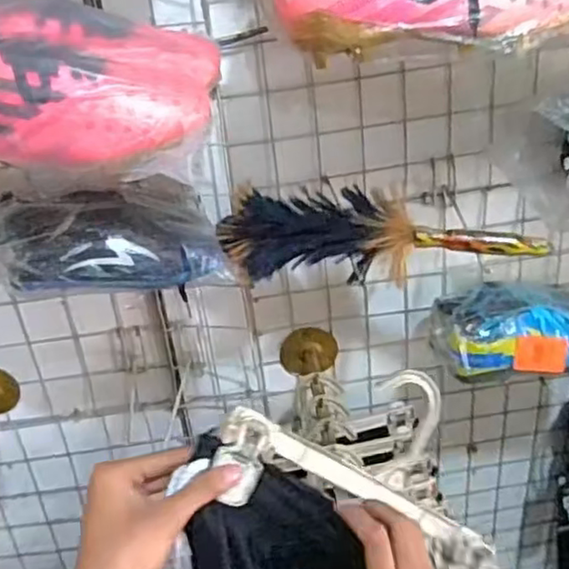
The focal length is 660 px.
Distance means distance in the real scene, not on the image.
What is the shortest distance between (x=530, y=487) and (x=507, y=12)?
2.624 ft

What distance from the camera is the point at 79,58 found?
0.485m

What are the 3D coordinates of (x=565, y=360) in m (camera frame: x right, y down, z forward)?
(0.304, 0.081, 0.729)

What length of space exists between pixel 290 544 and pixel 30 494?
23.01 inches

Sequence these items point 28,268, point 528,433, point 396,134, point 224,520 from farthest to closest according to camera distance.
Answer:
point 528,433 → point 396,134 → point 28,268 → point 224,520

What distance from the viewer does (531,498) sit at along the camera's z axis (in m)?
1.080

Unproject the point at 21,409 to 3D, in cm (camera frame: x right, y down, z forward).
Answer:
(-34.1, 16.1, 85.3)

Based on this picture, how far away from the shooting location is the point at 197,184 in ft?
2.348

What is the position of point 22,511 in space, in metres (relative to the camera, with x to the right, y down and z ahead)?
(-0.376, 0.325, 0.949)

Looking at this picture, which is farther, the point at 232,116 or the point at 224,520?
the point at 232,116

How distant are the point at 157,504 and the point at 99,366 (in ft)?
1.501

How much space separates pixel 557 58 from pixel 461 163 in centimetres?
15.0

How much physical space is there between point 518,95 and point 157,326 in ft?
1.633

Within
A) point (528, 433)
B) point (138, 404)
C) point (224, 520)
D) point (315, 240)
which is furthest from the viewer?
point (528, 433)

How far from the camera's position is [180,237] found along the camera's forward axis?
1.963 feet

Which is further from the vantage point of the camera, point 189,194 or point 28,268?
point 189,194

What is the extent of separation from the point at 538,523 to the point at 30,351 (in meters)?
0.861

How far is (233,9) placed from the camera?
638 millimetres

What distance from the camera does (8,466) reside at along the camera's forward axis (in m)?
0.911

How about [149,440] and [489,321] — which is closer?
[489,321]

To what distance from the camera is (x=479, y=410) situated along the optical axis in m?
0.980

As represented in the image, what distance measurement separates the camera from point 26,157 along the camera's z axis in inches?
19.43

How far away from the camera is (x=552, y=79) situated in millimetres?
731
